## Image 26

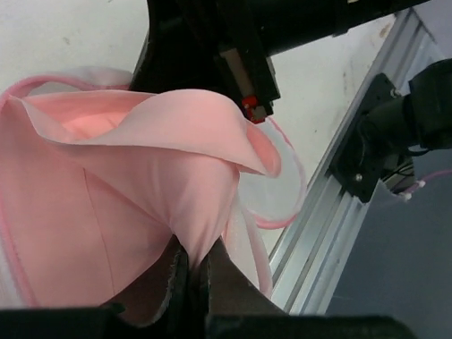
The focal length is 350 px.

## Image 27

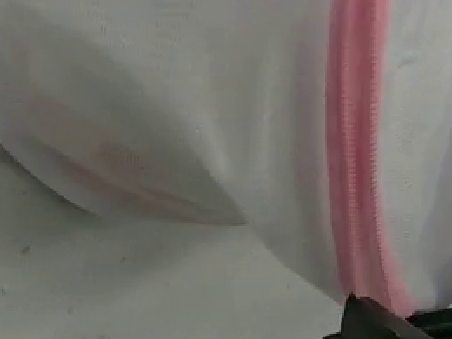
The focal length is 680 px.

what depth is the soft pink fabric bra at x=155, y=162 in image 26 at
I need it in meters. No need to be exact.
0.12 meters
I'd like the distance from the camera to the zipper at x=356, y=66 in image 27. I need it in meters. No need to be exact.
0.14 meters
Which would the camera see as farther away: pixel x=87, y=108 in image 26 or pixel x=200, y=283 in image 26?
Pixel x=87, y=108 in image 26
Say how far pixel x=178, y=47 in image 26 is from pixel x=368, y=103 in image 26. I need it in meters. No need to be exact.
0.37 meters
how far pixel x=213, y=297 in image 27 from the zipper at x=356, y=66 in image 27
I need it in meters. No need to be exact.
0.19 meters
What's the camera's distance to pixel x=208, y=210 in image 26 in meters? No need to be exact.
0.12 meters
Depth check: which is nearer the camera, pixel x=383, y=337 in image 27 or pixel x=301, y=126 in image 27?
Pixel x=383, y=337 in image 27
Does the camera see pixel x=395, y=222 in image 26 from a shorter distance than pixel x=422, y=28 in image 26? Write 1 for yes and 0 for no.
1
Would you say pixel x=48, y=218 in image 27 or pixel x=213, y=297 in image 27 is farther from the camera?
Pixel x=213, y=297 in image 27
